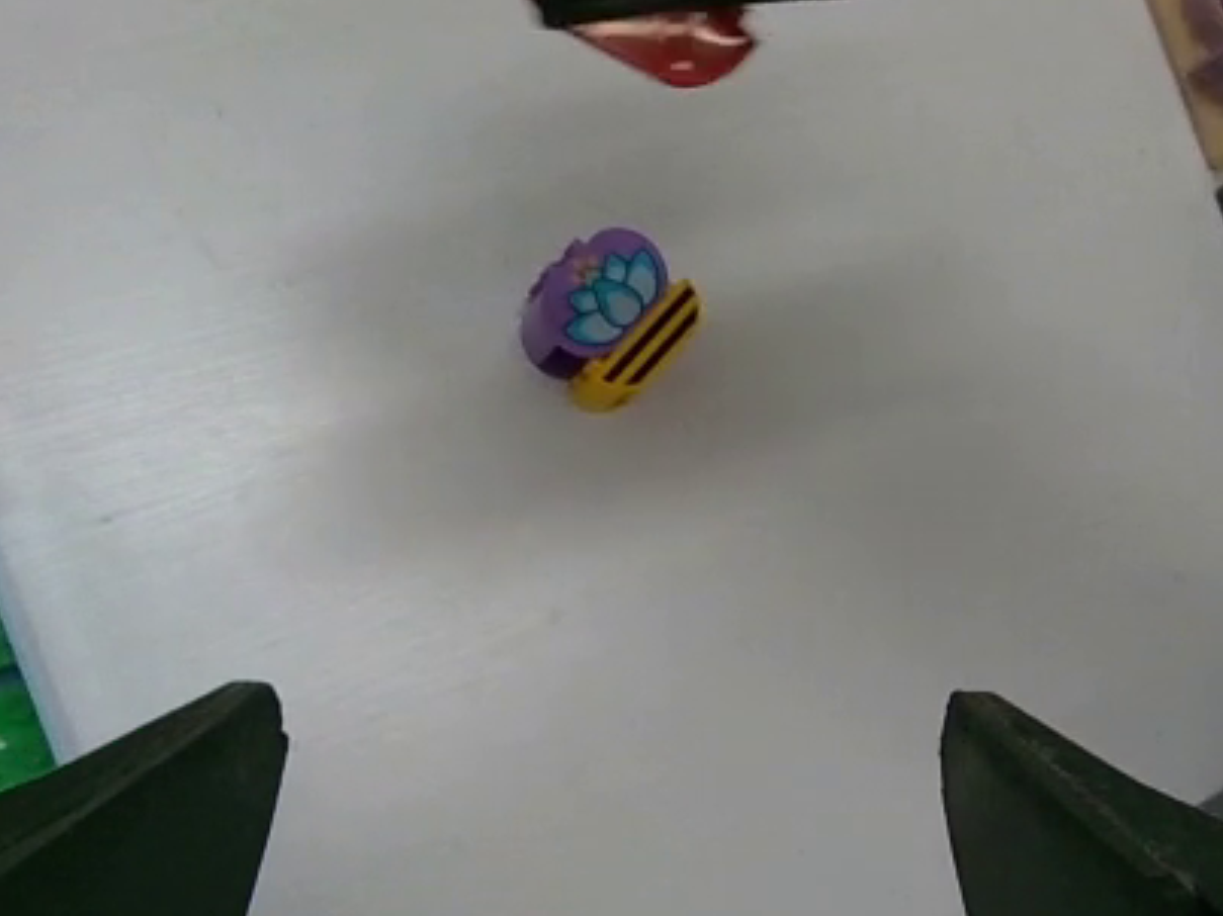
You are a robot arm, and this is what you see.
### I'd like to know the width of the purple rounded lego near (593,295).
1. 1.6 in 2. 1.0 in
1

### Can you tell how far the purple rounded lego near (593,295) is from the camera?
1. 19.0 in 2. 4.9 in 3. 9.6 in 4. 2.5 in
1

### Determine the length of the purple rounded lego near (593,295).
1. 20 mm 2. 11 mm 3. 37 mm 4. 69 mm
4

